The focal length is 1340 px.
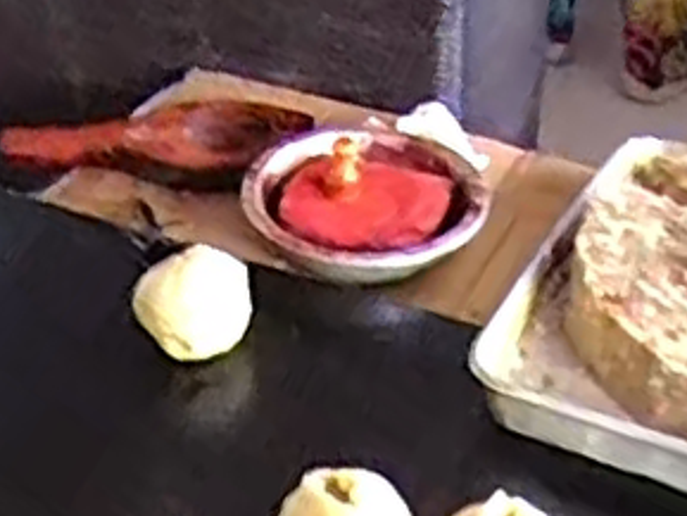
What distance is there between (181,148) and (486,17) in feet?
1.092

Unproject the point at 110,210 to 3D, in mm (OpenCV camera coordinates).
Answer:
(-191, -39, 1102)

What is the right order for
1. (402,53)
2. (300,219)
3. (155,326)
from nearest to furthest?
(155,326), (300,219), (402,53)

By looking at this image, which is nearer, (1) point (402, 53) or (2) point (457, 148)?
(2) point (457, 148)

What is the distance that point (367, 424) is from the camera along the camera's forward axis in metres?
0.958

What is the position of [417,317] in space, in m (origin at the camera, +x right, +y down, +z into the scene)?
(0.054, 0.043, 0.984)

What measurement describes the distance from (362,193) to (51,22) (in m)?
0.475

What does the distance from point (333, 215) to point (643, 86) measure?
5.959 feet

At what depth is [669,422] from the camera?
0.861 m

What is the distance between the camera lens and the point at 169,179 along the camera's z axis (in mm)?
1137

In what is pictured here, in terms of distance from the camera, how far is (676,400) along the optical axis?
0.854m

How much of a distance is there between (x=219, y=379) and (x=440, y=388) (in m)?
0.162

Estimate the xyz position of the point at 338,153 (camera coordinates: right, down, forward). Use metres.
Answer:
(-0.004, -0.084, 1.072)

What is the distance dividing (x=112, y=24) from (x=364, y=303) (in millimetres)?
500

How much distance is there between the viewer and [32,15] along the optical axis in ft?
4.493

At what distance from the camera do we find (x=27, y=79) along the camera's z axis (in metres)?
1.454

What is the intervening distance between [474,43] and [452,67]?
34 mm

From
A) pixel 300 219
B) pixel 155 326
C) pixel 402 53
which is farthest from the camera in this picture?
pixel 402 53

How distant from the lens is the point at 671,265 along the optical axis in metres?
0.945

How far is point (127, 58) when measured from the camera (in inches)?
53.22

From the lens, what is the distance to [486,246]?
1046 millimetres

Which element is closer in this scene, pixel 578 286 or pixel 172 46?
pixel 578 286

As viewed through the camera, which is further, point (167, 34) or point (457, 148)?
point (167, 34)
